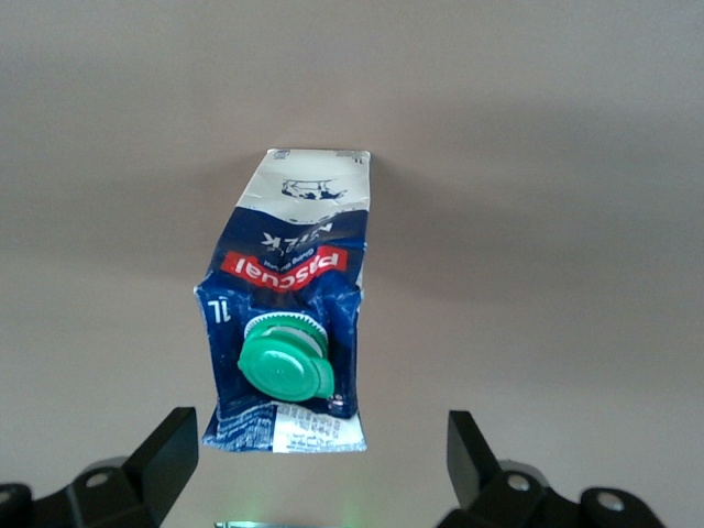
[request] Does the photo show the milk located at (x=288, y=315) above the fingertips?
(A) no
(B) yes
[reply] (B)
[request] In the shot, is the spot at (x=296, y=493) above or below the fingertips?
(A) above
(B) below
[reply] (B)
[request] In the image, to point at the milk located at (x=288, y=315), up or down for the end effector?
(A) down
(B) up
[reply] (B)
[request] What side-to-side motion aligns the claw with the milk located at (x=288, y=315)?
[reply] left: 12 millimetres
